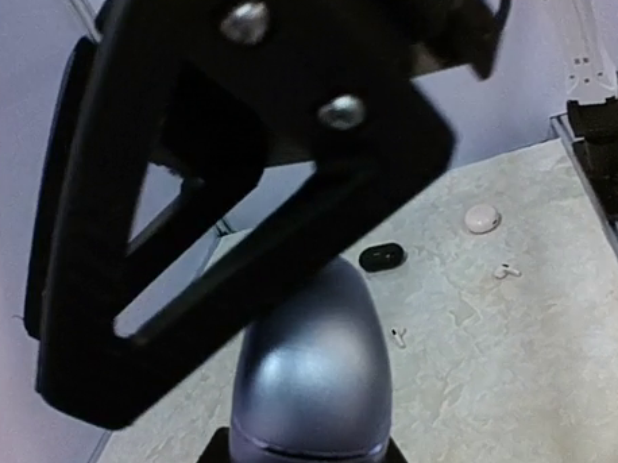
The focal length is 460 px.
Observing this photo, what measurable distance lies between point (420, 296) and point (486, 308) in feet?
0.308

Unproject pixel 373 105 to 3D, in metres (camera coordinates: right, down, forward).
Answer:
(0.010, -0.020, 0.072)

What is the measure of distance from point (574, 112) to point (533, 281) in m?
0.210

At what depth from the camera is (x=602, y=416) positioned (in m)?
0.327

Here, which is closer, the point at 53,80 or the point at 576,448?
the point at 576,448

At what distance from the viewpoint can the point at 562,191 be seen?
58.1 cm

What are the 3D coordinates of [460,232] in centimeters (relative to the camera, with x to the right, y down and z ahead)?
(21.4, 0.3, 62.4)

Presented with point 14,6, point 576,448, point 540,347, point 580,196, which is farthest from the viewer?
point 14,6

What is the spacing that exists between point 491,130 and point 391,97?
78.3 centimetres

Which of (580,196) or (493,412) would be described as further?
(580,196)

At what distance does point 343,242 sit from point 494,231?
22.35 inches

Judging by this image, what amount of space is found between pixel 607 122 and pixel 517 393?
1.102 ft

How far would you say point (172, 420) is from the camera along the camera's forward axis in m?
0.588

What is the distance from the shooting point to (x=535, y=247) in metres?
0.529

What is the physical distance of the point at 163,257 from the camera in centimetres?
12.0

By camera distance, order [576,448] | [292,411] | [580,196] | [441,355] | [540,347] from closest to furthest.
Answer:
1. [292,411]
2. [576,448]
3. [540,347]
4. [441,355]
5. [580,196]

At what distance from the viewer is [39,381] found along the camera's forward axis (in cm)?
5.8

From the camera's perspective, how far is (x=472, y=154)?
81.3 centimetres

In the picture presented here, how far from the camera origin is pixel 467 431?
0.390 m

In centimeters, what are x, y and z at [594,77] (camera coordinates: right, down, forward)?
(32.3, -16.9, 42.9)

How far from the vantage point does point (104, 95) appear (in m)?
0.054

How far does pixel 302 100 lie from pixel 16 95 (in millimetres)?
769

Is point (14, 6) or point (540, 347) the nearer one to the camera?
point (540, 347)
